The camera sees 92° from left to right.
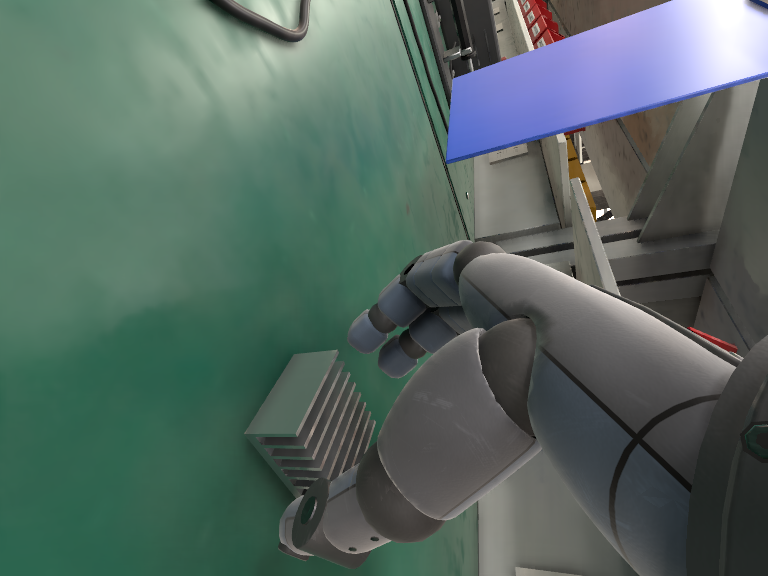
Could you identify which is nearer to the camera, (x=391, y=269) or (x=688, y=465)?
(x=688, y=465)

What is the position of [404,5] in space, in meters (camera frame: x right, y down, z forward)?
(0.026, -0.357, 0.469)

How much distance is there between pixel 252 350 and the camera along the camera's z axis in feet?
0.459

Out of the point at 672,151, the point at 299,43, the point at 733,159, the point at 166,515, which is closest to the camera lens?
the point at 166,515

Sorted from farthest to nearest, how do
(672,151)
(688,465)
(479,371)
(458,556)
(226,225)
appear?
1. (672,151)
2. (458,556)
3. (226,225)
4. (479,371)
5. (688,465)

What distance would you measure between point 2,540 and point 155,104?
117mm

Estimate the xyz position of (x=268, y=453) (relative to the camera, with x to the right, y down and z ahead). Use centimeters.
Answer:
(-4.2, 6.0, 13.4)

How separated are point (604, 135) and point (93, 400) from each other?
4.289 feet

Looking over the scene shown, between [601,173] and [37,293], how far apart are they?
1421mm

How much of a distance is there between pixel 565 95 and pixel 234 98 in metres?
0.303

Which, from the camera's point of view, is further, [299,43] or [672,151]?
[672,151]

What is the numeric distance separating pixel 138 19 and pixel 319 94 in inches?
4.54

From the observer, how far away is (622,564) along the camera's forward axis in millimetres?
339

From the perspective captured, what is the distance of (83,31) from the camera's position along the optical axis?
3.97 inches

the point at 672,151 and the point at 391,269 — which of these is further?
the point at 672,151

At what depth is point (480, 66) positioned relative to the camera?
0.759 m

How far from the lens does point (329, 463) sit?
13.9 cm

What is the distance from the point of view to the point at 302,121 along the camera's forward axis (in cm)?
19.9

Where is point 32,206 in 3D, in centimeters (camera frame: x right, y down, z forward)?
(-8.0, -1.9, 8.5)

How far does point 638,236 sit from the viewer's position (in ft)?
1.984

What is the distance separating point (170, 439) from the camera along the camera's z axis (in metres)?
0.106

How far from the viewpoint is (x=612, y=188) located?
3.580 ft

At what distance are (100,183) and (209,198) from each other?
0.118 feet
